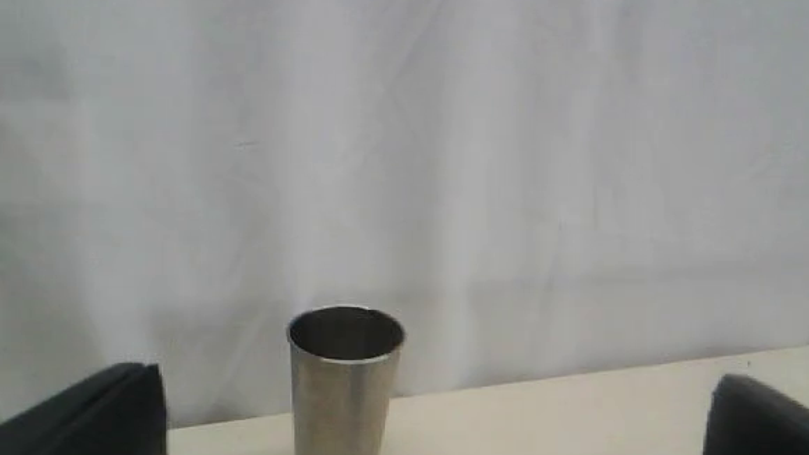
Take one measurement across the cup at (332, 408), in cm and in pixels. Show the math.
Real size: about 7.0 cm
Edges: (293, 411), (387, 405)
Size in the image = sqrt((387 - 293)^2 + (411 - 405)^2) = 94 px
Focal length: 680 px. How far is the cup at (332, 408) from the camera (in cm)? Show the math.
Distance from the camera = focal length * real size / size in the image = 680 * 7.0 / 94 = 50.6 cm
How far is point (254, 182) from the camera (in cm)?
56.1
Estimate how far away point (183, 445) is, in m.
0.604
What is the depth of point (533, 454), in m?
0.636
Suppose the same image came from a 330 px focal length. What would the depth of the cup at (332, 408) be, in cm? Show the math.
Distance from the camera = focal length * real size / size in the image = 330 * 7.0 / 94 = 24.6 cm
